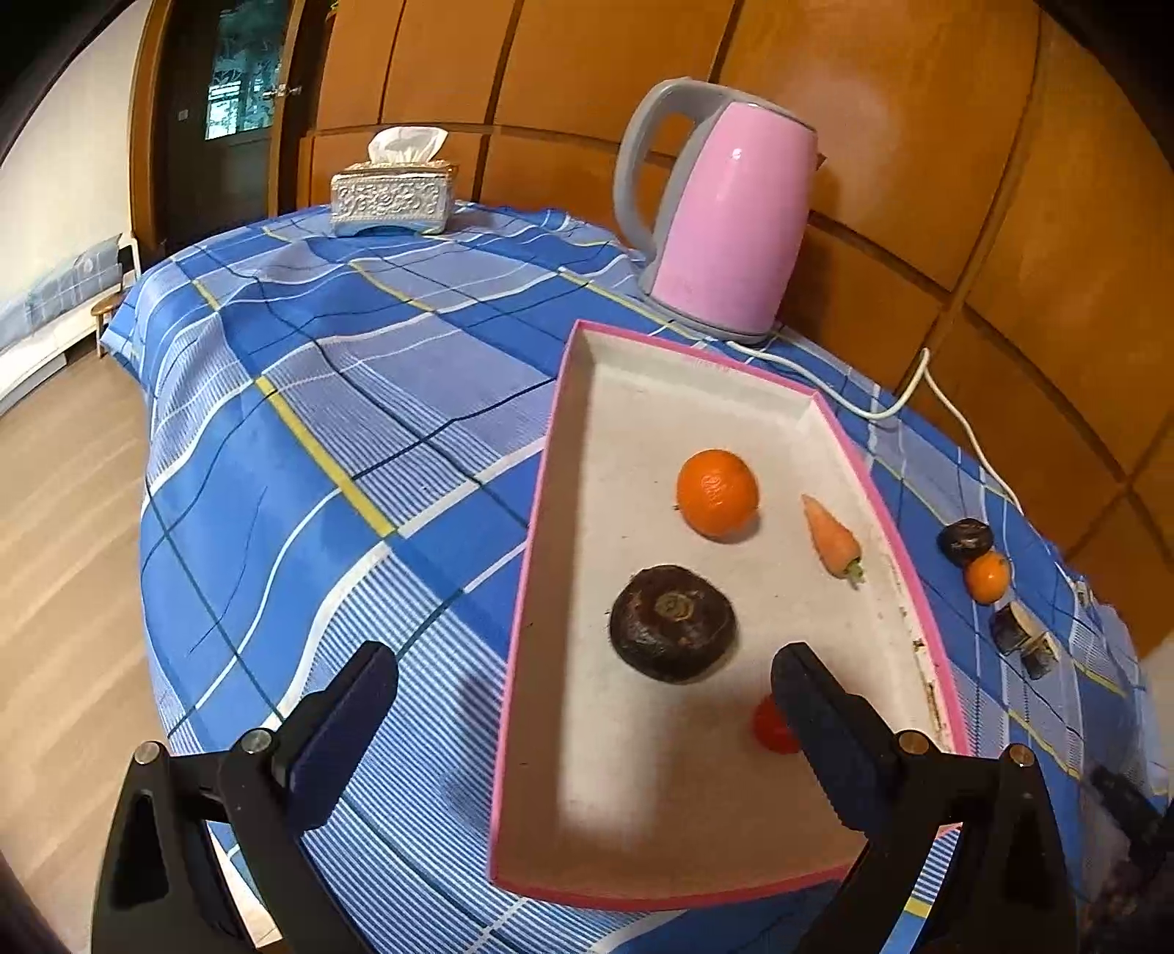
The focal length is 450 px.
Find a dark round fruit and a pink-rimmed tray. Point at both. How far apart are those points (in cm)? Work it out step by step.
Dark round fruit: pixel (672, 622), depth ≈ 14.4 cm
Pink-rimmed tray: pixel (525, 588), depth ≈ 13.5 cm
Difference in the image plane ≈ 4.9 cm
Depth difference = 14.4 − 13.5 = 0.9 cm
Distance = √(difference in the image plane² + depth difference²) = √(4.9² + 0.9²) = 5.0 cm
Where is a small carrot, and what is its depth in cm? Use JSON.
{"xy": [831, 541], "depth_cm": 20.4}
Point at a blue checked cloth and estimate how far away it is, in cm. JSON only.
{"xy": [331, 412], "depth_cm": 21.3}
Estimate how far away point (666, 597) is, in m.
0.15
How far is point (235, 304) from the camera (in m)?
0.27
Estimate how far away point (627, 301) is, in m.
0.40
